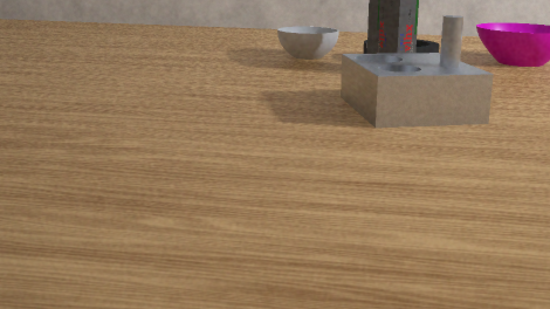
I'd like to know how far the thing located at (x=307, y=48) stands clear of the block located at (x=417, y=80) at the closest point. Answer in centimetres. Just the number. 20.3
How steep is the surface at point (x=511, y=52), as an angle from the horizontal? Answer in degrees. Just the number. 51
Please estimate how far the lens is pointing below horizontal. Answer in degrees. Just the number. 18
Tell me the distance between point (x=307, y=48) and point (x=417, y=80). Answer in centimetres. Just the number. 32.3
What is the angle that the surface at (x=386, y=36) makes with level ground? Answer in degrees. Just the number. 90
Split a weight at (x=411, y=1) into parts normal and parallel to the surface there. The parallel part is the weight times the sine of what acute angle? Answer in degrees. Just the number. 89
